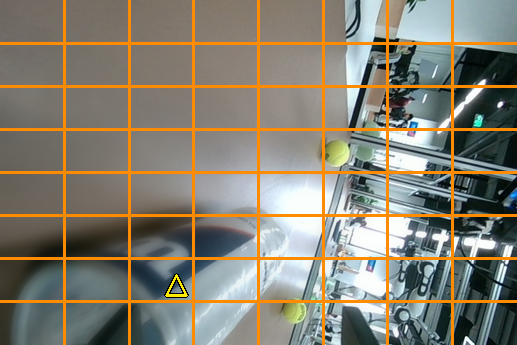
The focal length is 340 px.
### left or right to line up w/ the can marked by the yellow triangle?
left

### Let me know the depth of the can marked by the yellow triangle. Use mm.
157

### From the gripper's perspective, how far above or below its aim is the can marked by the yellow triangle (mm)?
22 up

